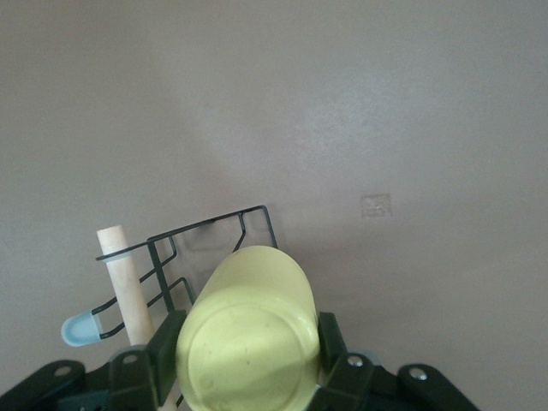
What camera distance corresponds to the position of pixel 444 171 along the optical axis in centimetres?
32.3

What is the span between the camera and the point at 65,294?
0.368 metres

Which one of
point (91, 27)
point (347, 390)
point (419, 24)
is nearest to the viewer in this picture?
point (347, 390)

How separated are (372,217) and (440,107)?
0.125 metres

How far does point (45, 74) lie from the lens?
35.5 cm

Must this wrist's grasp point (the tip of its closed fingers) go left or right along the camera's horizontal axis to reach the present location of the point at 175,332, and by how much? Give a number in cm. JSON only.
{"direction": "left", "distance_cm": 3.0}

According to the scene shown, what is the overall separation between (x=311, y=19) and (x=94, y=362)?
17.18 inches

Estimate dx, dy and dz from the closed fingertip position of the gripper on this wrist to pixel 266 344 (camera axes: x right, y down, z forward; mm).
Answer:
(7, -9, -43)

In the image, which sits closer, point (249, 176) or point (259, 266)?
point (259, 266)

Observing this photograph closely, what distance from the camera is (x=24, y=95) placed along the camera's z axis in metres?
0.358

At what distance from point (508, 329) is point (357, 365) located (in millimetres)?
304

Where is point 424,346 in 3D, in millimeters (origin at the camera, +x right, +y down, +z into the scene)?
(150, 142, 334)

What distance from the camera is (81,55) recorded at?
13.79 inches

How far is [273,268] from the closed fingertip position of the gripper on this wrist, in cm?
3.1

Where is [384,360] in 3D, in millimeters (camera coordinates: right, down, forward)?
(111, 158, 339)

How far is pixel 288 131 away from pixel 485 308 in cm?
26.5

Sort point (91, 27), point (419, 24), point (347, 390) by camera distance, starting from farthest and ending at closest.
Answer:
point (91, 27), point (419, 24), point (347, 390)

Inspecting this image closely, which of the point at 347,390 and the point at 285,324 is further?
the point at 285,324

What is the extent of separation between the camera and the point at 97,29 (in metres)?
0.347

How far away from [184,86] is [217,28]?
67mm

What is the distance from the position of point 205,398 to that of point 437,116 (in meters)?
0.315

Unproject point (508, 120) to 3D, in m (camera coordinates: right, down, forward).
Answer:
(0.223, -0.083, 0.315)

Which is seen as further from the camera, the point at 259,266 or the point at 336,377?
the point at 259,266

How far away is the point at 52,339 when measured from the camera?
1.224ft

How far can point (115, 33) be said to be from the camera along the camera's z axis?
346mm

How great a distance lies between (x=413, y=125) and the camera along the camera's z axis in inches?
12.76

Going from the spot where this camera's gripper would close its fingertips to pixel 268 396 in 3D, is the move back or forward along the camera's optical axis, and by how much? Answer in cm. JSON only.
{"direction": "back", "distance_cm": 4.3}
